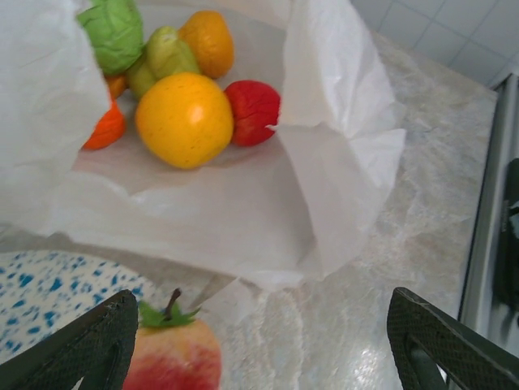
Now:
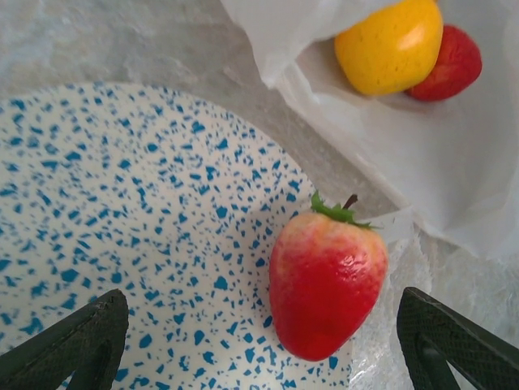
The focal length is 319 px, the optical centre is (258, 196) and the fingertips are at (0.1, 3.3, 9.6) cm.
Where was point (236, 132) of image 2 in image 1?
[65, 266]
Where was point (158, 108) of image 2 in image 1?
out of view
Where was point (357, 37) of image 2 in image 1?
[148, 133]
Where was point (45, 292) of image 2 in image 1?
out of view
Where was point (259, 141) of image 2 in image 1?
[91, 265]
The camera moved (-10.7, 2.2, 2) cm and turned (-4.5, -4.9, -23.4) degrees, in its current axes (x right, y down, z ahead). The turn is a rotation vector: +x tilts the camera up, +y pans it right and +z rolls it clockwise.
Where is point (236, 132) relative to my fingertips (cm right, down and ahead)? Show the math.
Match in image 1: (65, 266)
Lens distortion: small
Without the rotation = (65, 266) rotated by (4.5, 4.9, 23.4) degrees = (94, 166)
Parallax in x = 94 - 236 = -142 px
Pixels from centre = 94 - 258 = -164 px
Depth = (focal length × move right - pixels from centre × move ahead) / parallax = (319 × (-10.7) - (-164) × 2) / (-142) = (-3413.3 - (-328)) / (-142) = -3085.3 / (-142) = 21.7 cm
Right of the camera = (x - centre x) × depth / focal length = (236 - 258) × 21.7 / 319 = -1.5 cm
Down from the camera = (y - centre y) × depth / focal length = (132 - 196) × 21.7 / 319 = -4.4 cm
From the fingertips = (right, down, depth) - fingertips = (-1.5, -4.4, 21.7) - (0.1, 3.3, 9.6) = (-1.6, -7.7, 12.1) cm
Is that point where the fingertips would close? no
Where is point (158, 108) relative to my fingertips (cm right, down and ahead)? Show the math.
Match in image 1: out of view, so can't triangulate
Depth by eye ≈ 20.6 cm
Right of the camera = (x - centre x) × depth / focal length = (158 - 258) × 20.6 / 319 = -6.5 cm
Down from the camera = (y - centre y) × depth / focal length = (108 - 196) × 20.6 / 319 = -5.7 cm
From the fingertips = (right, down, depth) - fingertips = (-6.5, -5.7, 20.6) - (0.1, 3.3, 9.6) = (-6.6, -9.0, 11.0) cm
Is that point where the fingertips would close? no
